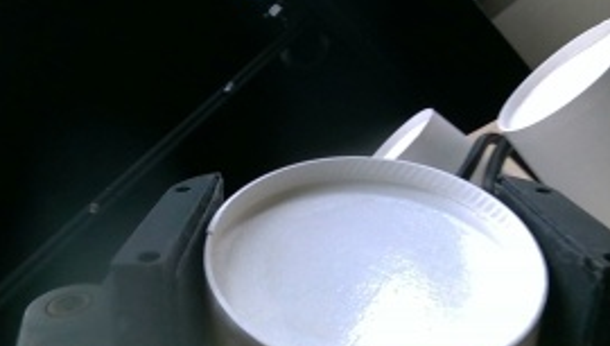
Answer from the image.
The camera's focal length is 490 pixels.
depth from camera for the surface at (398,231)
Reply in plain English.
The range from the camera to the surface at (398,231) is 9.2 cm.

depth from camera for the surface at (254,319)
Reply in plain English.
The range from the camera to the surface at (254,319) is 7.3 cm.

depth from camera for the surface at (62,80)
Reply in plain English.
The range from the camera to the surface at (62,80) is 132.3 cm.

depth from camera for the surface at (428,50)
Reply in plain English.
The range from the camera to the surface at (428,50) is 144.8 cm.

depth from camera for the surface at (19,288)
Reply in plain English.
The range from the camera to the surface at (19,288) is 117.1 cm.

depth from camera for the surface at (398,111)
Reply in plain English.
The range from the camera to the surface at (398,111) is 154.1 cm.

